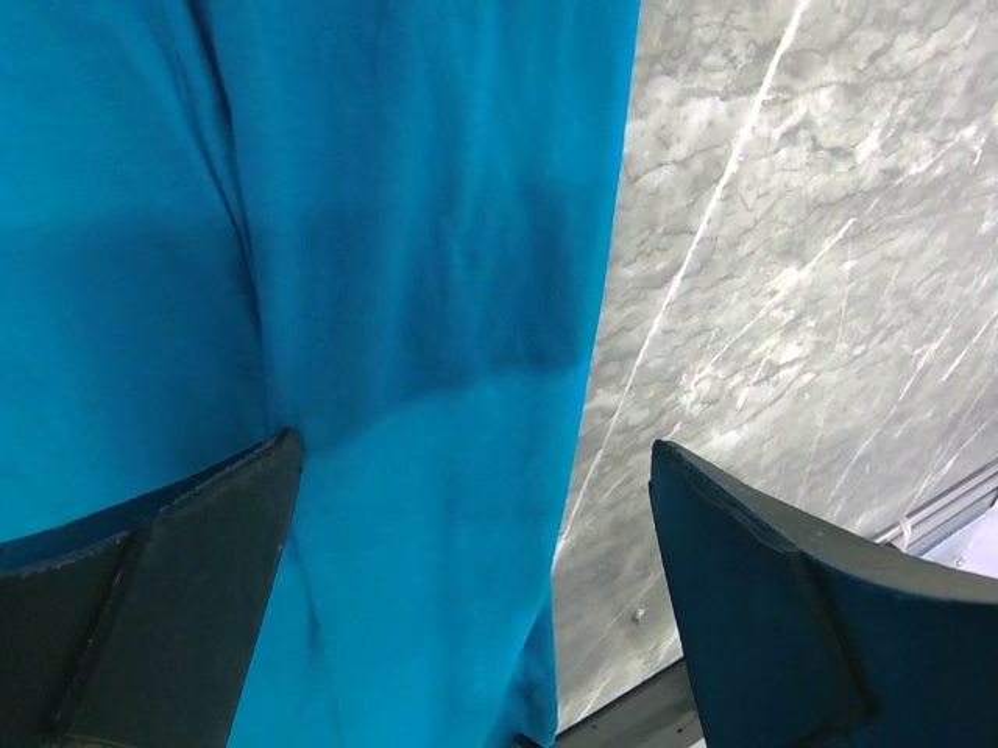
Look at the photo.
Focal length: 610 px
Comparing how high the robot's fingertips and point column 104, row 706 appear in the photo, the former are higher.
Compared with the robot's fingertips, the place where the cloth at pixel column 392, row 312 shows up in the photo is higher.
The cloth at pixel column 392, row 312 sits 3.9 cm from the gripper's fingertips.
